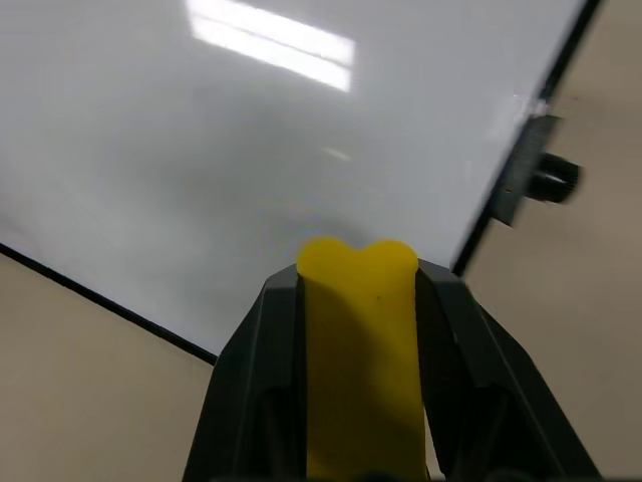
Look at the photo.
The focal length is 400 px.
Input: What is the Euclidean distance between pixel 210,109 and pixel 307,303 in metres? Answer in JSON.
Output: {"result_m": 0.066}
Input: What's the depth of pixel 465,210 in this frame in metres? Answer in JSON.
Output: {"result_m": 0.109}
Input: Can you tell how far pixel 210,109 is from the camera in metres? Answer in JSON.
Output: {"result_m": 0.117}
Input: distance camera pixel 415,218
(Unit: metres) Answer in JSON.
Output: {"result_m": 0.112}
